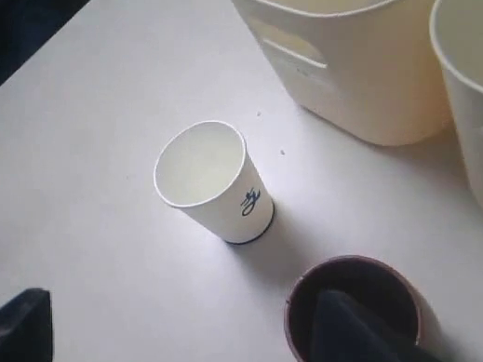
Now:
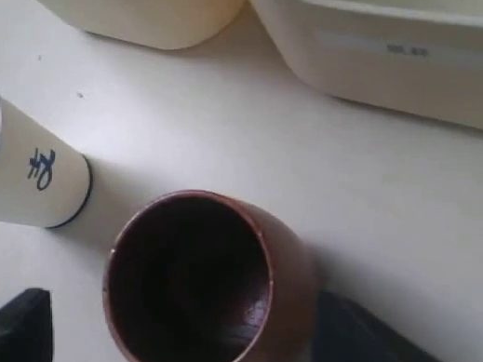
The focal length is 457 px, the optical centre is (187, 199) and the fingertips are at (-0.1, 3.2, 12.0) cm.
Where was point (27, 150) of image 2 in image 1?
[247, 186]
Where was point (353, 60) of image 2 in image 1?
out of view
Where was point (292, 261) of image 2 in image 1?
[431, 335]
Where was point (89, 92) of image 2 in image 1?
[290, 152]
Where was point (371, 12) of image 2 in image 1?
out of view
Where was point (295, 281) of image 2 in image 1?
[430, 347]
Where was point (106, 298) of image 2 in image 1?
[287, 308]
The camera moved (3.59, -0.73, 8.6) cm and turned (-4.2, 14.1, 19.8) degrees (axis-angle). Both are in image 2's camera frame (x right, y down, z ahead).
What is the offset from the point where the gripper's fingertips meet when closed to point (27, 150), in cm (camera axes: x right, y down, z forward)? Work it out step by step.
Same point in image 1: (247, 186)
Lens distortion: small
With the camera's turn undone = (247, 186) rotated by (4.2, -14.1, -19.8) degrees = (122, 153)
Disparity in x = 122 − 27 = 95 px
Pixels from centre = 122 − 187 = -65 px
Depth = (focal length × move right − pixels from centre × move ahead) / disparity = (457 × 3.59 − (-65) × 8.6) / 95 = (1640.63 − (-559)) / 95 = 2199.63 / 95 = 23.2 cm
Right of the camera = (x − centre x) × depth / focal length = (27 − 187) × 23.2 / 457 = -8.1 cm
Down from the camera = (y − centre y) × depth / focal length = (150 − 199) × 23.2 / 457 = -2.5 cm
Offset = (right, down, depth) − fingertips = (-8.1, -2.5, 23.2) − (-0.1, 3.2, 12.0) = (-8.0, -5.7, 11.2) cm
Would closing now pinch that exact spot? no
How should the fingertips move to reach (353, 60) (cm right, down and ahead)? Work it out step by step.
Same point in image 1: out of view, so can't triangulate
Depth ≈ 18.1 cm
Right of the camera = (x − centre x) × depth / focal length = (353 − 187) × 18.1 / 457 = 6.6 cm
Down from the camera = (y − centre y) × depth / focal length = (60 − 199) × 18.1 / 457 = -5.5 cm
Offset = (right, down, depth) − fingertips = (6.6, -5.5, 18.1) − (-0.1, 3.2, 12.0) = (6.7, -8.7, 6.1) cm
Would closing now pinch that exact spot? no
